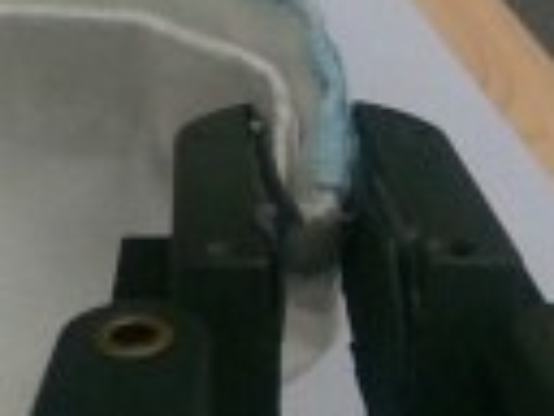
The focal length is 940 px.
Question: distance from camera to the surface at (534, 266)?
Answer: 35.5 centimeters

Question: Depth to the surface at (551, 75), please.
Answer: 43.3 centimeters

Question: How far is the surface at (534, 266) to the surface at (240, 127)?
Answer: 26.6 centimeters

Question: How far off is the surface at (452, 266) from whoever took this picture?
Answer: 7.8 centimeters

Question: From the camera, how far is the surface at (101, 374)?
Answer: 6.8 centimeters

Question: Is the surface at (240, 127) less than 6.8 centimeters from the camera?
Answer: no

